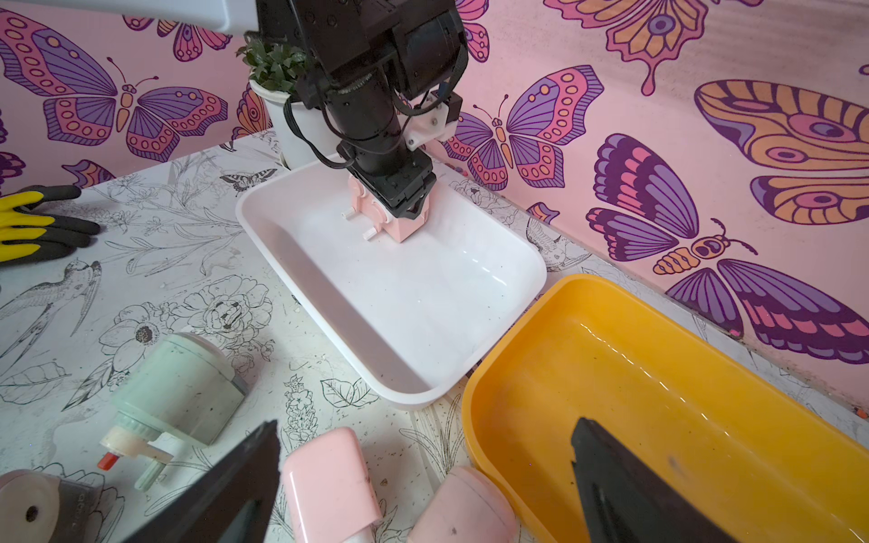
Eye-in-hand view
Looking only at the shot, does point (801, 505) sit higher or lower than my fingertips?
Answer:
Lower.
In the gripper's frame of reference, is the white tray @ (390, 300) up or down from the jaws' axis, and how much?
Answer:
Down by 13 centimeters.
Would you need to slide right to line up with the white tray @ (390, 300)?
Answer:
No.
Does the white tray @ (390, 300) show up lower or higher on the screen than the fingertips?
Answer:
Higher.
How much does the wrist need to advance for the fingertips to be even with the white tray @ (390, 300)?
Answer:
~28 centimeters.
